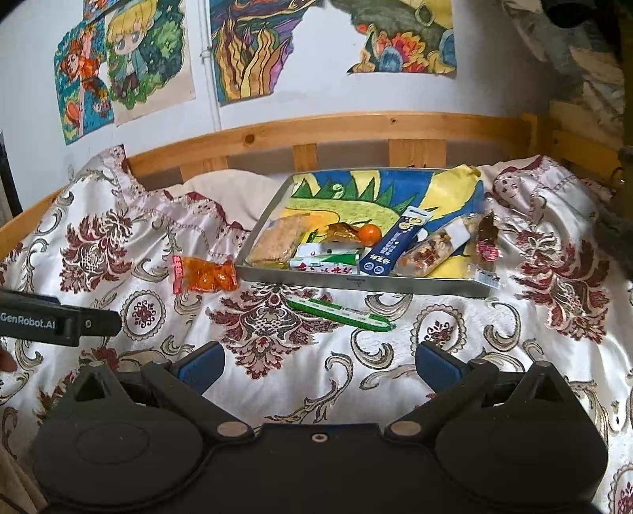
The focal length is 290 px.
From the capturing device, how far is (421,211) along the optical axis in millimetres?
447

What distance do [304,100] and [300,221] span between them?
30.0 cm

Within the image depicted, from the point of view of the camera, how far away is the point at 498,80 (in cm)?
46.2

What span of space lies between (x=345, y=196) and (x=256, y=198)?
6.85 inches

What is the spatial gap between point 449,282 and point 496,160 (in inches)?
15.65

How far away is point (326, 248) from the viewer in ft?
1.306

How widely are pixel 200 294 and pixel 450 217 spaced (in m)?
0.404

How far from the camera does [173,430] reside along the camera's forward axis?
5.1 centimetres

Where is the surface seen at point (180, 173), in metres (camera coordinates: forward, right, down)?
(0.591, -0.316, -0.223)

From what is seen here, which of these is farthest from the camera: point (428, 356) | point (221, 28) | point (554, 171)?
point (221, 28)

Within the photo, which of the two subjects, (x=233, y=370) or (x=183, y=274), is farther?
(x=183, y=274)

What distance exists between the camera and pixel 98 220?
0.421m

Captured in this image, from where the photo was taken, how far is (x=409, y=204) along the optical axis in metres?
0.470

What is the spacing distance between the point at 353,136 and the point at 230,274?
34.2cm

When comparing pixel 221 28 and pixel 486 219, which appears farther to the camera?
pixel 221 28

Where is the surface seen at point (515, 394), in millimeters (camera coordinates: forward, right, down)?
(62, 52, 33)

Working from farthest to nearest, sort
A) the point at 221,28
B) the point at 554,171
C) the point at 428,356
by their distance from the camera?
the point at 221,28, the point at 554,171, the point at 428,356

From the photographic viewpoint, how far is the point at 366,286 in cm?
36.2

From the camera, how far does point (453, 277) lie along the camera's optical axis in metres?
0.344

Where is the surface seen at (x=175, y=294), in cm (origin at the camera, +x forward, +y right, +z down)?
(42.1, -22.4, 3.5)

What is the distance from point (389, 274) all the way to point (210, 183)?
0.404m

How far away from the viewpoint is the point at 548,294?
10.88 inches

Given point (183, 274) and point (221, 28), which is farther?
point (221, 28)
